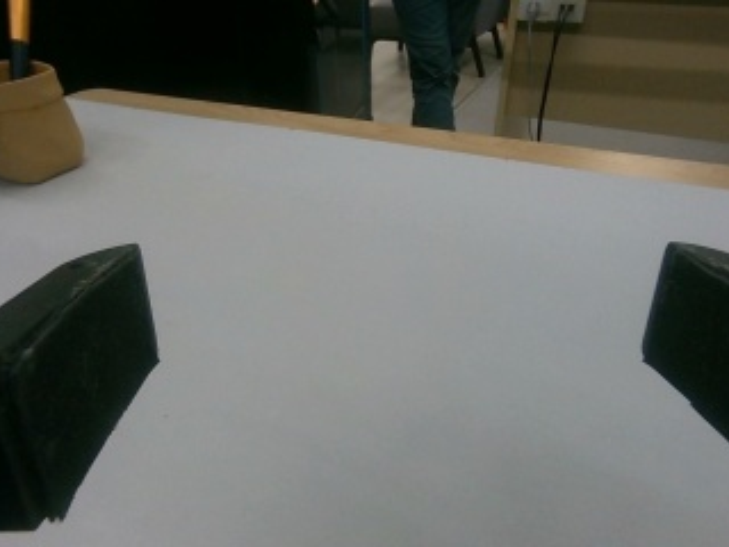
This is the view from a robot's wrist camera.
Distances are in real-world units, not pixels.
the spot at (x=682, y=60)–the spot at (x=76, y=443) distance: 1594 mm
the spot at (x=310, y=363) camera distance: 226 mm
camera-to-spot at (x=367, y=258) distance: 293 mm
excess range of the spot at (x=135, y=523) relative to the spot at (x=76, y=443): 99 mm
farther from viewpoint the spot at (x=682, y=60) vs the spot at (x=299, y=233): The spot at (x=682, y=60)
